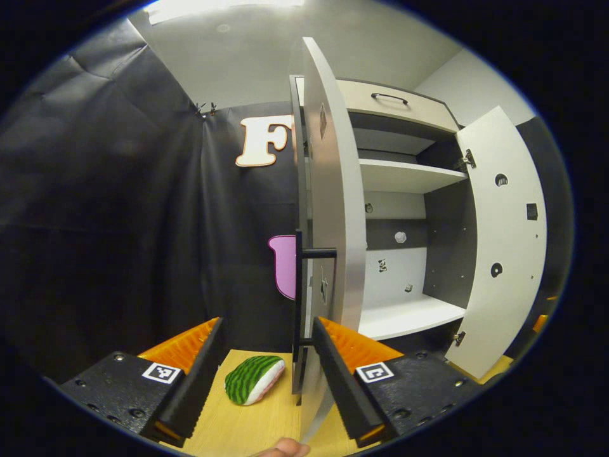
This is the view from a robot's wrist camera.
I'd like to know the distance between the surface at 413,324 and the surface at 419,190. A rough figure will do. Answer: roughly 50 centimetres
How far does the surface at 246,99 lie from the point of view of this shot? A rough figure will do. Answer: Around 98 centimetres.
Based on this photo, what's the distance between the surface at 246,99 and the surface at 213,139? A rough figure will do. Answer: Close to 46 centimetres.
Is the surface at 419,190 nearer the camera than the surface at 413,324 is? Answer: no
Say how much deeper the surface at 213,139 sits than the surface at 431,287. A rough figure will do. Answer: The surface at 213,139 is 18 centimetres farther back.
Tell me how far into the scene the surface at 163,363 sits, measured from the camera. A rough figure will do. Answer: 6 centimetres, roughly.
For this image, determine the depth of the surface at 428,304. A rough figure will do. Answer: It's about 56 centimetres away.
